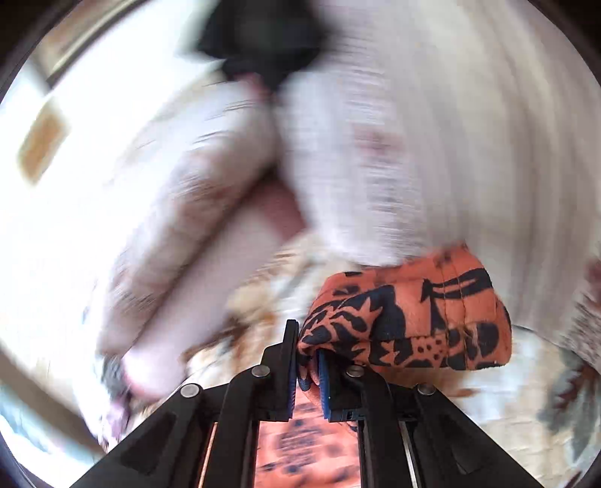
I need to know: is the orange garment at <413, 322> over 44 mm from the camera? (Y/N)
Y
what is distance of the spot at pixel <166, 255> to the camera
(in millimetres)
408 mm
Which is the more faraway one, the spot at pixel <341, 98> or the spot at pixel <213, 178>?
the spot at pixel <213, 178>
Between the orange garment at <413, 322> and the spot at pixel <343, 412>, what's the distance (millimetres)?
47 mm
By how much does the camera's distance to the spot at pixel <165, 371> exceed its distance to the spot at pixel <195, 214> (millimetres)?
118 mm
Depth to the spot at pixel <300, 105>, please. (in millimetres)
295 mm
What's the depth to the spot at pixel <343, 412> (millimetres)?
64 mm
